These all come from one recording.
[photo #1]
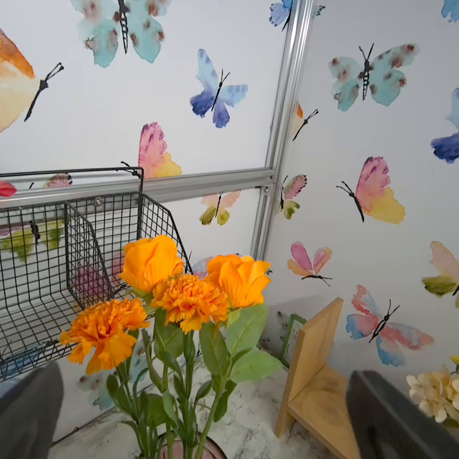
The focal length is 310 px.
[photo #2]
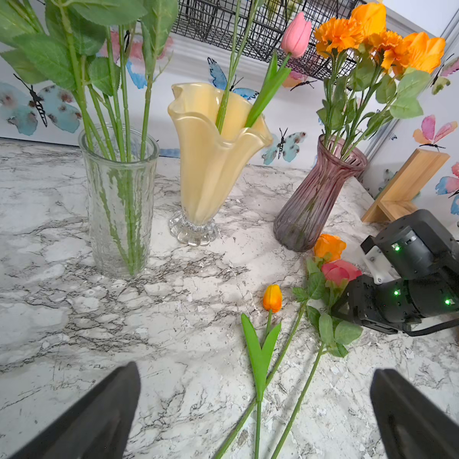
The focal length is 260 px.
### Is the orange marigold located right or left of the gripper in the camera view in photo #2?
right

